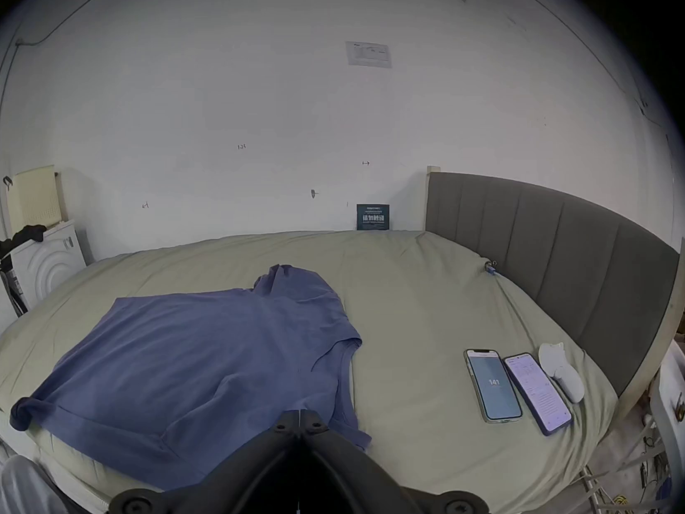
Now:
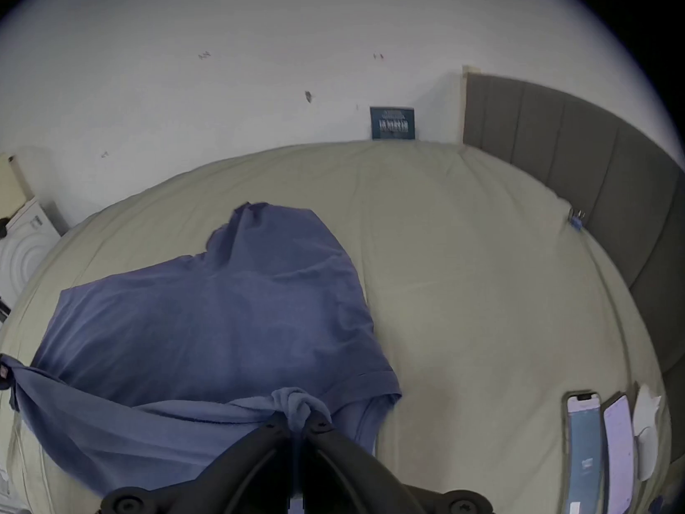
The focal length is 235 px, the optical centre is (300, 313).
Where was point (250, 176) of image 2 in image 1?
[272, 249]
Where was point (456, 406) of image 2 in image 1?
[393, 344]
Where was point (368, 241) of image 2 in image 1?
[349, 286]
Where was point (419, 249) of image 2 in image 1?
[376, 290]
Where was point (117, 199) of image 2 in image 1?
[147, 246]
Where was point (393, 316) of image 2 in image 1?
[360, 314]
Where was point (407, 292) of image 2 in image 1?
[368, 306]
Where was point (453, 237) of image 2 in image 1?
[397, 284]
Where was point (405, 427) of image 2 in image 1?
[368, 350]
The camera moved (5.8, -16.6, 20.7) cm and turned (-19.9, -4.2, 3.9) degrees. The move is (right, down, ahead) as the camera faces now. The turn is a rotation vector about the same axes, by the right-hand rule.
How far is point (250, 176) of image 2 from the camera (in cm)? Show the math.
In image 1: (272, 249)
Lens distortion: too large to triangulate
Depth ≈ 53.2 cm
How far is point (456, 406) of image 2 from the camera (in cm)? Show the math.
In image 1: (393, 344)
Lens distortion: too large to triangulate
Depth ≈ 15.6 cm
